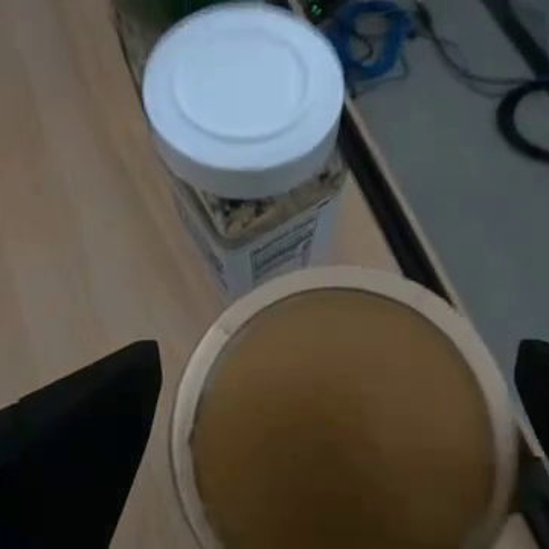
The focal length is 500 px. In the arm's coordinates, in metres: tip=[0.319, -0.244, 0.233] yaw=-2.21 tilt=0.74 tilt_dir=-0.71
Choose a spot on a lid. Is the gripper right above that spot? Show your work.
Lid: pixel (243, 81)
Spot straight below the gripper: (306, 409)
Error right in the image: about -0.024 m
Error up in the image: about 0.059 m
Image right, in the arm's axes = (cos(yaw), sin(yaw)) = (cos(-2.21), sin(-2.21)) = (-0.597, -0.803)
Image up, in the arm's axes = (-sin(yaw), cos(yaw)) = (0.803, -0.597)
Move = error right * image right + error up * image up = -0.024 * (-0.597, -0.803) + 0.059 * (0.803, -0.597) = (0.062, -0.016) m
Goal = tip + move = (0.319, -0.244) + (0.062, -0.016) = (0.381, -0.260) m
Length of the move = sqrt(0.062^2 + (-0.016)^2) = 0.064 m
Lined up (within 0.02 m)? 0.064 >= 0.02, so no
